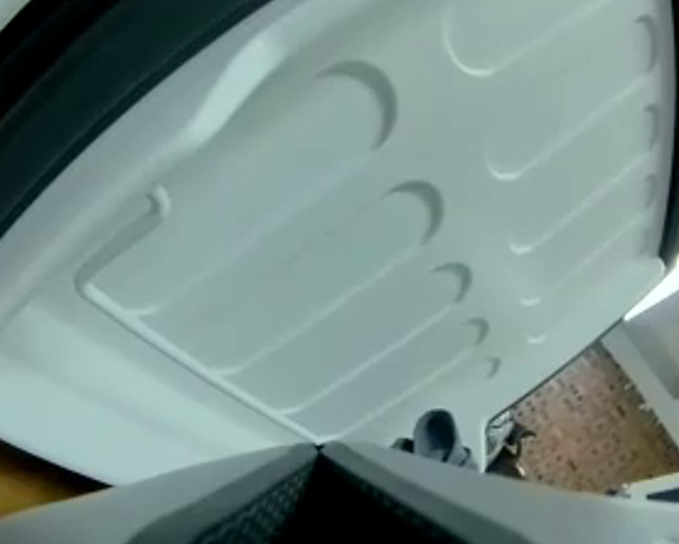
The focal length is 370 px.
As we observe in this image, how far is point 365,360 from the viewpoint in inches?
8.55

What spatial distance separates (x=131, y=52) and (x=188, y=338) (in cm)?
12.4

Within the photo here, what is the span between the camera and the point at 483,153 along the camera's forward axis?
0.16 metres

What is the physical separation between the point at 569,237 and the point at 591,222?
2.1 cm

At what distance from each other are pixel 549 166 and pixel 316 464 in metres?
0.18

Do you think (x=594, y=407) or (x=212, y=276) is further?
(x=594, y=407)

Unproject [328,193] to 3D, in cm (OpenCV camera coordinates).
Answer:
(-0.4, -3.2, 14.9)

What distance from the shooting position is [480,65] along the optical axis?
0.14 metres

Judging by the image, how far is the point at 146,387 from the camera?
6.44 inches

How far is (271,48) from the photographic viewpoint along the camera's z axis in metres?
0.09

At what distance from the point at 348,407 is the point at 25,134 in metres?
0.23

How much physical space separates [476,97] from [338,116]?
63 millimetres

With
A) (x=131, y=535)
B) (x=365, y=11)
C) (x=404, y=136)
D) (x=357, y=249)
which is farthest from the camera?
(x=357, y=249)

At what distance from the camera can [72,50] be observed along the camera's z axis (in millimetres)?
81

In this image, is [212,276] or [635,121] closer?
[212,276]

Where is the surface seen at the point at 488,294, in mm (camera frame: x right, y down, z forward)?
(91, 14, 221)

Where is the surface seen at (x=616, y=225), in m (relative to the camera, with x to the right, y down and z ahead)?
(0.199, -0.032, 0.234)

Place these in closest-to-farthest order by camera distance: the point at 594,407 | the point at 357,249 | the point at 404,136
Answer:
the point at 404,136, the point at 357,249, the point at 594,407

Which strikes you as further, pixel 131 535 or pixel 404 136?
pixel 404 136

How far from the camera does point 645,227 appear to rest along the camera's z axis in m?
0.25

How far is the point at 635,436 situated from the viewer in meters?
2.72

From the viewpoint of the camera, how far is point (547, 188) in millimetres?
190

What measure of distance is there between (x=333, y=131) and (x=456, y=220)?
0.08m
